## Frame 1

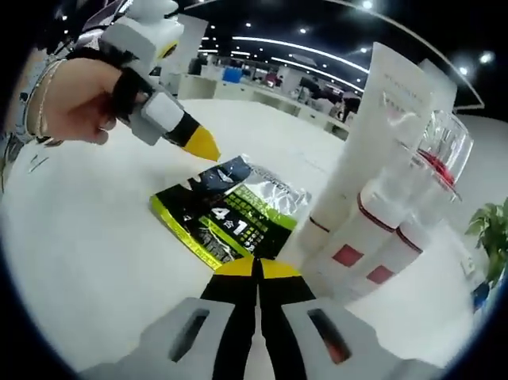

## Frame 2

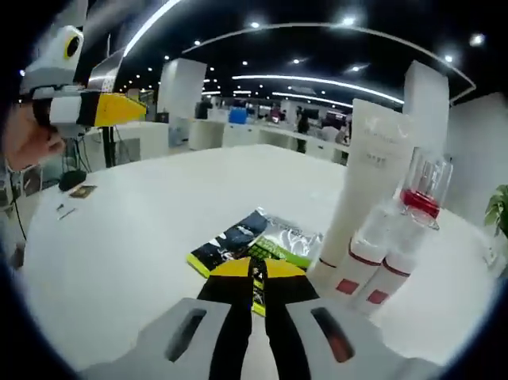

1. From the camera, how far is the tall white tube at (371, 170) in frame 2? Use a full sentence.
The tall white tube at (371, 170) in frame 2 is at a depth of 0.10 metres.
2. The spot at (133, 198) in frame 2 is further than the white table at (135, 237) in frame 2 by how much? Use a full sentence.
Measured from the camera, the spot at (133, 198) in frame 2 sits behind the white table at (135, 237) in frame 2 by 0.08 metres.
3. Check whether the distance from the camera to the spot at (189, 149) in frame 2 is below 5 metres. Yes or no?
yes
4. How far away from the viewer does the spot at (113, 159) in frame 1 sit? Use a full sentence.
The estimated depth of the spot at (113, 159) in frame 1 from the camera is 0.18 metres.
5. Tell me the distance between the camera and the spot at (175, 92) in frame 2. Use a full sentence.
Measured from the camera, the spot at (175, 92) in frame 2 is 3.53 metres away.
